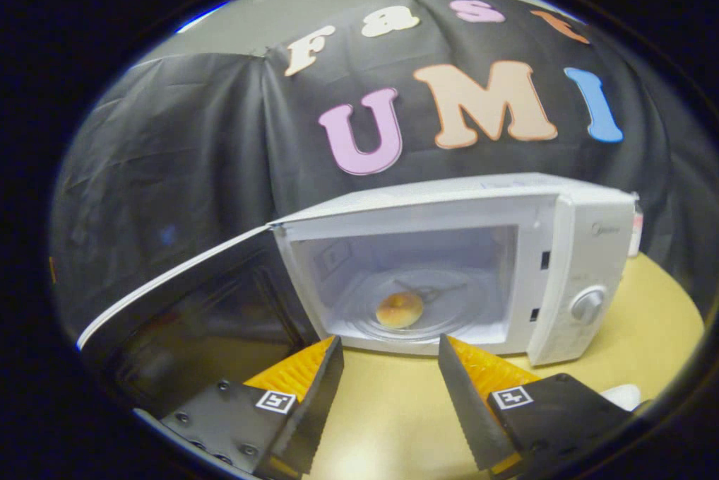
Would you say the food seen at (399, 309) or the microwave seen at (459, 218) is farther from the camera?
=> The food
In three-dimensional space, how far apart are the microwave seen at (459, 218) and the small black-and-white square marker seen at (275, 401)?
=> 22 centimeters
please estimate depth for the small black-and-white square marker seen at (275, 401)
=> 6 centimeters
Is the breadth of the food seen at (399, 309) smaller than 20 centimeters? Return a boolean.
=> True
